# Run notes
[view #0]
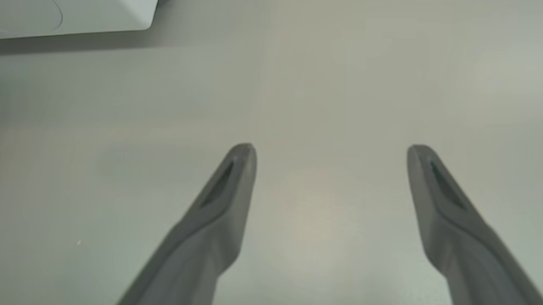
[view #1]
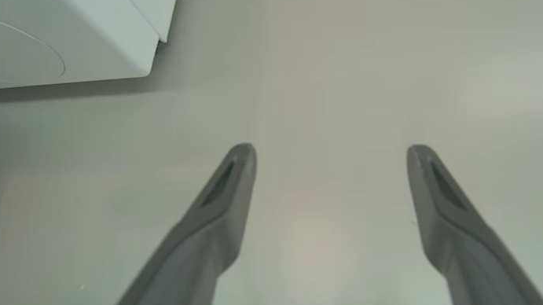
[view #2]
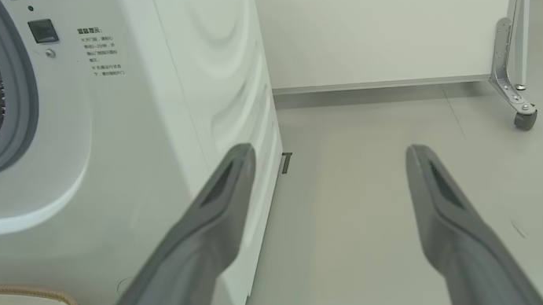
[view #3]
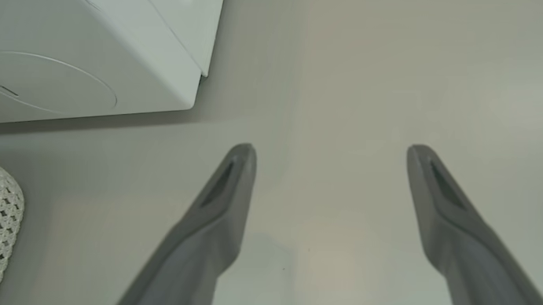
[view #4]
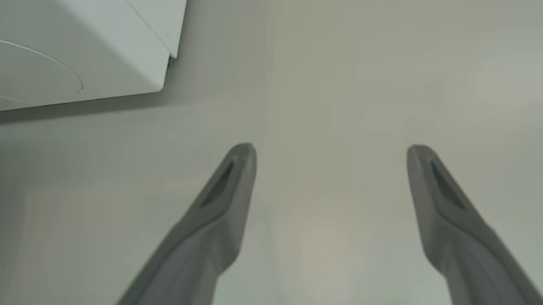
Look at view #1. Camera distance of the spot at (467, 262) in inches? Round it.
3
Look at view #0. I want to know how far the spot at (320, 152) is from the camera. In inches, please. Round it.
13
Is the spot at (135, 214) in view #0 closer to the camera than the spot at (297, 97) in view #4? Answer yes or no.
Yes.
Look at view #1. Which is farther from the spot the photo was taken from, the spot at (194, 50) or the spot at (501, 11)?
spot at (194, 50)
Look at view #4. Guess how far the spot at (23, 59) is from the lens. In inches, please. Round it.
14
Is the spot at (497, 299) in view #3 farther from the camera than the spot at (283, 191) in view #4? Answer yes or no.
No.
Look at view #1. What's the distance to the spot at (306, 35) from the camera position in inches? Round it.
16
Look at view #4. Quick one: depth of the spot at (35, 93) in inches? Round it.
16
